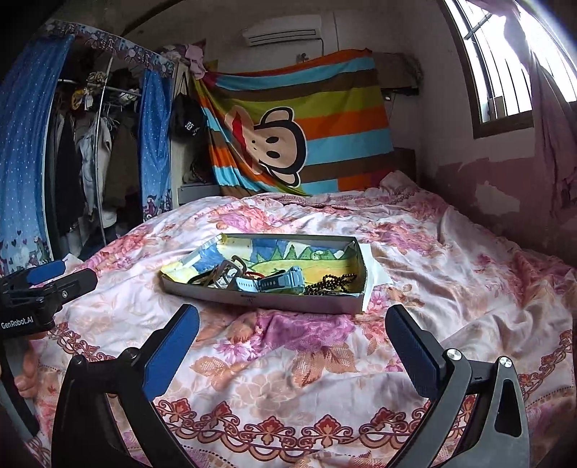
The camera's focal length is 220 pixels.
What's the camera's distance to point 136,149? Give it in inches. 39.6 in
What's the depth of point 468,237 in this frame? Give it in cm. 61.9 cm
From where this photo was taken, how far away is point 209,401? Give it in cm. 16.9 cm
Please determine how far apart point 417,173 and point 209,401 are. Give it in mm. 2090 mm
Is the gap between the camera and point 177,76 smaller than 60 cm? No
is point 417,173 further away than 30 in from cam Yes
